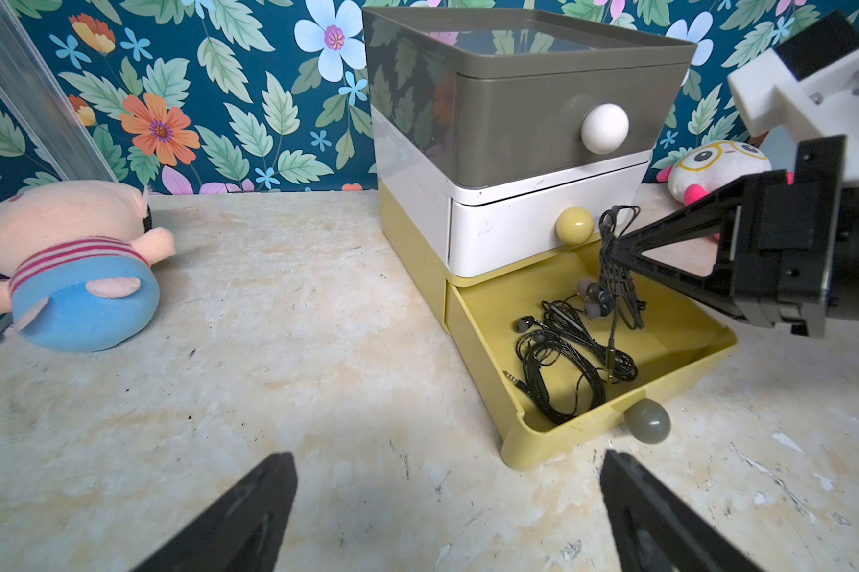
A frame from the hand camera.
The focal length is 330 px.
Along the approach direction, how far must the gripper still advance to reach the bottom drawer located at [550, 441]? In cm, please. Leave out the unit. 7.7
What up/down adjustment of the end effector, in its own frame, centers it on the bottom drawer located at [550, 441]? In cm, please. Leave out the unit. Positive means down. 8.6
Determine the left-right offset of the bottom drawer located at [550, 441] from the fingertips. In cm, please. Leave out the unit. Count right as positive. 5.9
